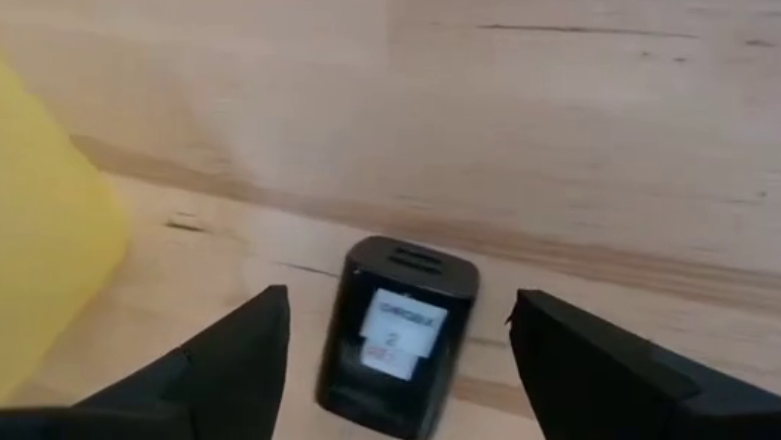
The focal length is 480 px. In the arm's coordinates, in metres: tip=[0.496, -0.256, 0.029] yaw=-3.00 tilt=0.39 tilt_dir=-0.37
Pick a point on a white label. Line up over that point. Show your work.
White label: at (400, 333)
Going straight down, the gripper lands at: (405, 304)
Gap right in the image ≈ 0.000 m
Gap up in the image ≈ -0.004 m
Image right, in the arm's axes = (cos(yaw), sin(yaw)) = (cos(-3.00), sin(-3.00)) = (-0.990, -0.141)
Image up, in the arm's axes = (-sin(yaw), cos(yaw)) = (0.141, -0.990)
Move = gap right × image right + gap up × image up = 0.000 × (-0.990, -0.141) + (-0.004) × (0.141, -0.990) = (-0.001, 0.004) m
New position = tip + move = (0.496, -0.256) + (-0.001, 0.004) = (0.495, -0.252) m
Length of the move = √((-0.001)² + 0.004²) = 0.004 m
Lined up before moving (within 0.02 m)? 0.004 < 0.02, so yes
